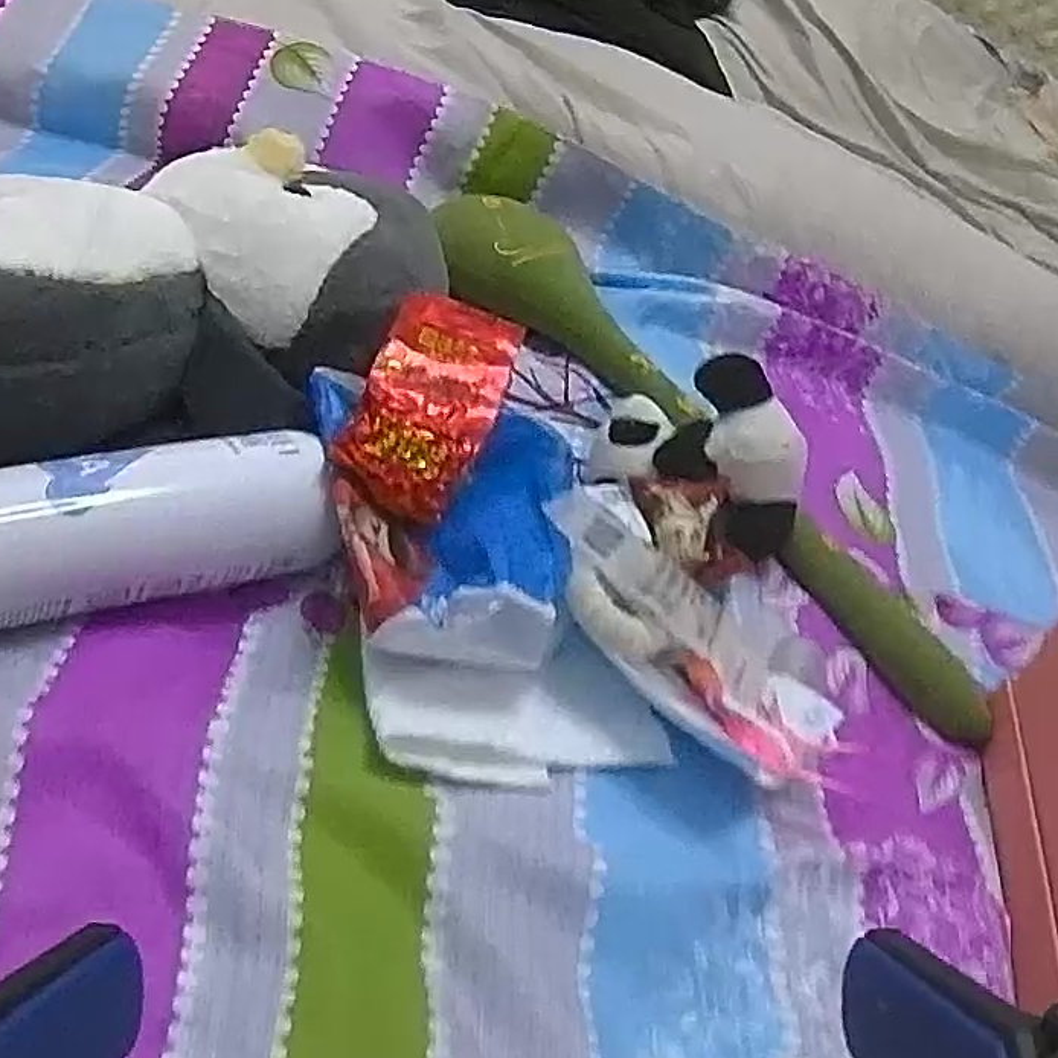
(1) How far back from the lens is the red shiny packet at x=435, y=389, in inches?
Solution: 18.9 in
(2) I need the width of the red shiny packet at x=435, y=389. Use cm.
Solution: 5.7 cm
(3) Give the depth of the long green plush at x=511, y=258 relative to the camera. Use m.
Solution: 0.649 m
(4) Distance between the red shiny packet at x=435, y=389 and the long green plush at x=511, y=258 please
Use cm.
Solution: 21.4 cm
